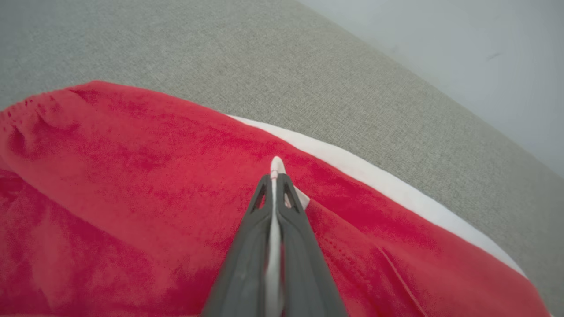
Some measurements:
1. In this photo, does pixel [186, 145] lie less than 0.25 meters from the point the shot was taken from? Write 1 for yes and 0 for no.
1
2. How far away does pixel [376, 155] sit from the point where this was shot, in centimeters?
13.5 centimeters
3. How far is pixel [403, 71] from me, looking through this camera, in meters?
0.176 meters
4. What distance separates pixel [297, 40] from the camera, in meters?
0.180 meters
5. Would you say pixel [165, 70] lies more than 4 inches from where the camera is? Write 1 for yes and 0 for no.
1
